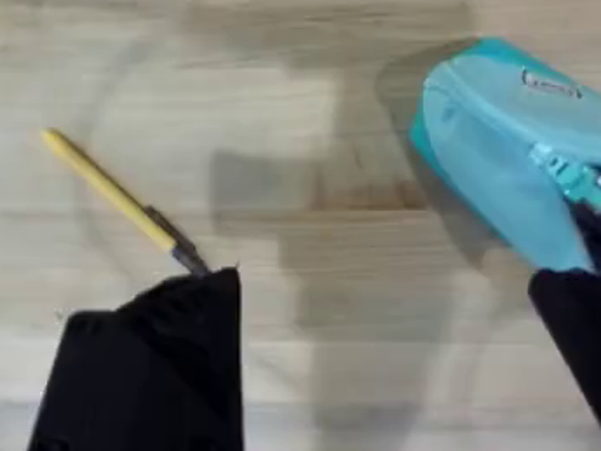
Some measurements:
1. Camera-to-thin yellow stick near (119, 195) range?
41.0 centimeters
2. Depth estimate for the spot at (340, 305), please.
43.2 centimeters
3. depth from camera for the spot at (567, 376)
44.2 centimeters
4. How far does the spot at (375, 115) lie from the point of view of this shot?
40.9 centimeters
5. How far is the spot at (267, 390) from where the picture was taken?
44.3 centimeters
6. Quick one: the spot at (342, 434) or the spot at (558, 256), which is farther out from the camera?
The spot at (342, 434)
